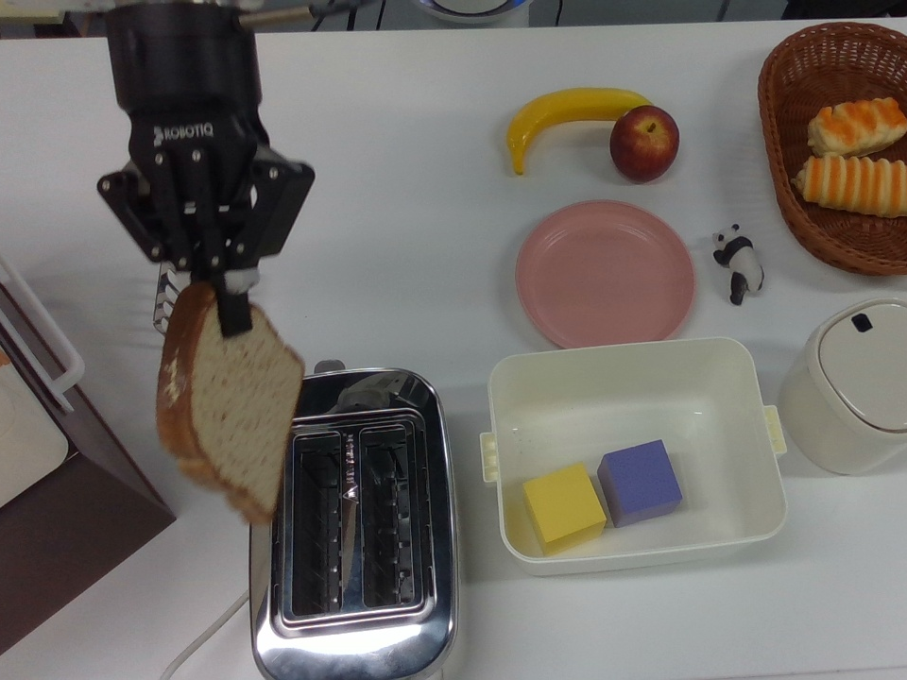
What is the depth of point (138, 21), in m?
0.42
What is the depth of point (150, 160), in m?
0.46
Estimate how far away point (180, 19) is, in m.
0.42
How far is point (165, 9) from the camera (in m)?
0.42
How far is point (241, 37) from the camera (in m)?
0.44
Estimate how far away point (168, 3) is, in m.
0.44
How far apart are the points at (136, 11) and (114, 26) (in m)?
0.02
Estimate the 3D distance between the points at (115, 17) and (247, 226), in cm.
11.9
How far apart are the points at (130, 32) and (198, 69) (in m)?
0.04
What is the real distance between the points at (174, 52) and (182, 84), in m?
0.02
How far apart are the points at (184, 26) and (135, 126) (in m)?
0.07
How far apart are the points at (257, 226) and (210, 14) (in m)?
0.11
